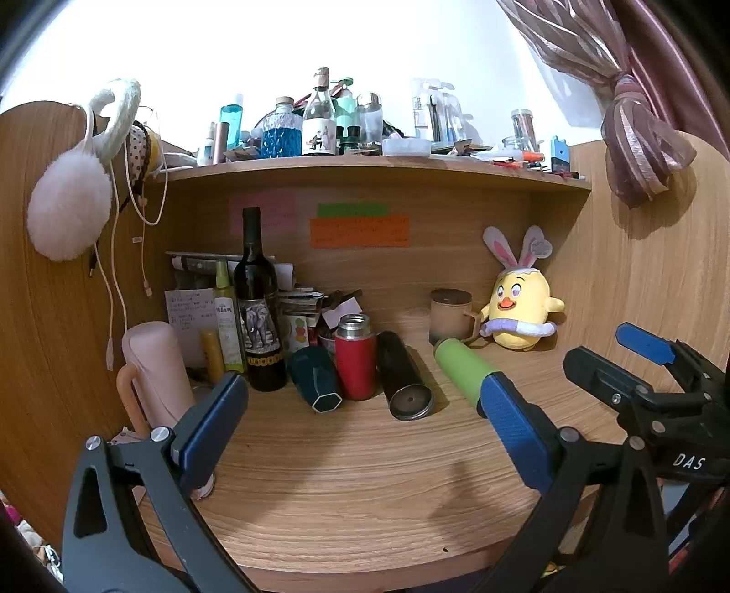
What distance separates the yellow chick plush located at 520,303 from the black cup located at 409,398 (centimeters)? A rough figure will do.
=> about 32 centimeters
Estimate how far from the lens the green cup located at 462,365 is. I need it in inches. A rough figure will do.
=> about 16 inches
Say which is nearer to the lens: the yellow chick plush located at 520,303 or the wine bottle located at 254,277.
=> the wine bottle
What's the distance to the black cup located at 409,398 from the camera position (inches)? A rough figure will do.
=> about 14 inches
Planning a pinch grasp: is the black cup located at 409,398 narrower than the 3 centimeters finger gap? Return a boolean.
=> false
